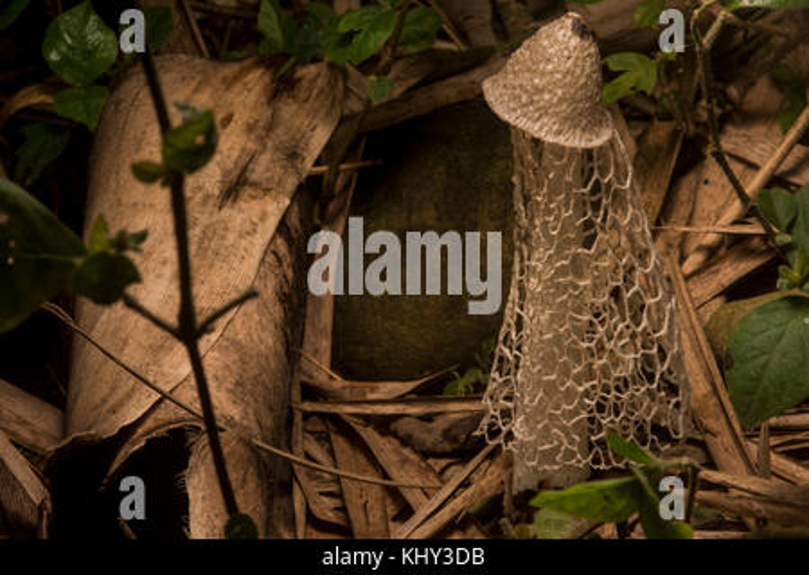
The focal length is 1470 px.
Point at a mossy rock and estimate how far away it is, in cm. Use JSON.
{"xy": [437, 202], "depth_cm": 74.1}
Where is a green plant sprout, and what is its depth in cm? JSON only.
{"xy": [619, 496], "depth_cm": 52.6}
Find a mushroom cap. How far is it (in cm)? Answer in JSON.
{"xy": [554, 87], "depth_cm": 56.9}
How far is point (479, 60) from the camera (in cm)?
76.5
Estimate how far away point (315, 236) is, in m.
0.749
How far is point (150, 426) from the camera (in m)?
0.606
